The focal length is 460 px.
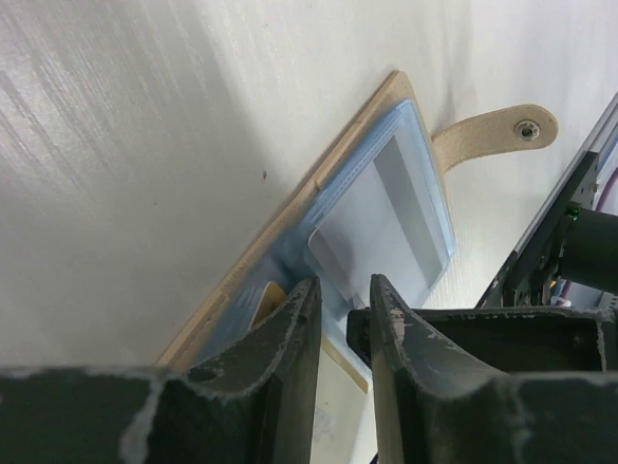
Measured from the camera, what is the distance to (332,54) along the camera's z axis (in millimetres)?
137

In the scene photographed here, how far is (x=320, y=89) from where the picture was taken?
137 millimetres

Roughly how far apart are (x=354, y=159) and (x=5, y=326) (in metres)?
0.101

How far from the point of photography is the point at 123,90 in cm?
9.7

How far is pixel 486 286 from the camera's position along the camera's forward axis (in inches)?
11.51

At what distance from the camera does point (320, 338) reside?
6.06 inches

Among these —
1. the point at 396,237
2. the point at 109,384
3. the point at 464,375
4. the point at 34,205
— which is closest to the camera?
the point at 109,384

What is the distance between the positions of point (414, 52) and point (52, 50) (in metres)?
0.123

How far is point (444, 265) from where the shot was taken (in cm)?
20.7

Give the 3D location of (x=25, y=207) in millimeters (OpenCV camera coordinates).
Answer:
(-53, -5, 91)

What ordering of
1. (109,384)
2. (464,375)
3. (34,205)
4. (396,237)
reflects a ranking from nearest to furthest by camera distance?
(109,384), (464,375), (34,205), (396,237)

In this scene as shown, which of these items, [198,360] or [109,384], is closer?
[109,384]

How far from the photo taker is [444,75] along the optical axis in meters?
0.186

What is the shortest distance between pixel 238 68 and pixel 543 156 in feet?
0.894

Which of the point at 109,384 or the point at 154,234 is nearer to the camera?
the point at 109,384

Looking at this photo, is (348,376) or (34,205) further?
(348,376)

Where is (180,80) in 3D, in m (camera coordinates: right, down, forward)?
(-0.029, -0.034, 0.105)

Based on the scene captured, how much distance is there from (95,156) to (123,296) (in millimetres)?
33

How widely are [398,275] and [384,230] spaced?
0.024 meters

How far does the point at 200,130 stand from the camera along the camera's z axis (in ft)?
0.369

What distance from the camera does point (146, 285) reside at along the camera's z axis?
0.113 m

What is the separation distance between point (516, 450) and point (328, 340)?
0.426 ft

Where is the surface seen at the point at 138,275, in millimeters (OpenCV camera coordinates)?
(-40, 10, 111)
